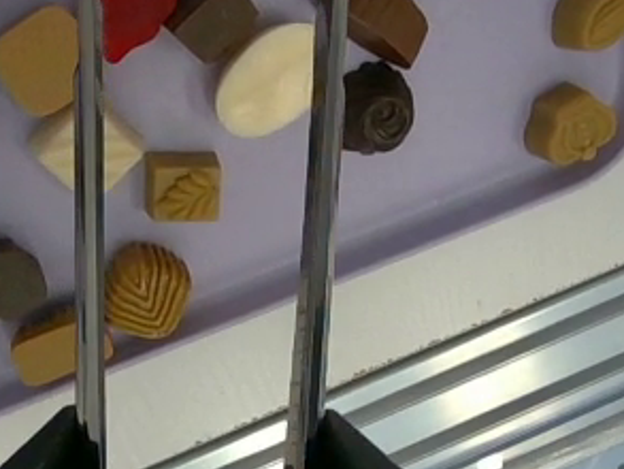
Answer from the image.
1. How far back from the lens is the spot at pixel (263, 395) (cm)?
32.0 centimeters
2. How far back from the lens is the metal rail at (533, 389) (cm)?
36.3 centimeters
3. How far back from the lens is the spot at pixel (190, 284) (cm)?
27.4 centimeters
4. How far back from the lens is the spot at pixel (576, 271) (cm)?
34.5 centimeters
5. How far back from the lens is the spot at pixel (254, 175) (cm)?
28.2 centimeters
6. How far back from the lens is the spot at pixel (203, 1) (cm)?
23.8 centimeters
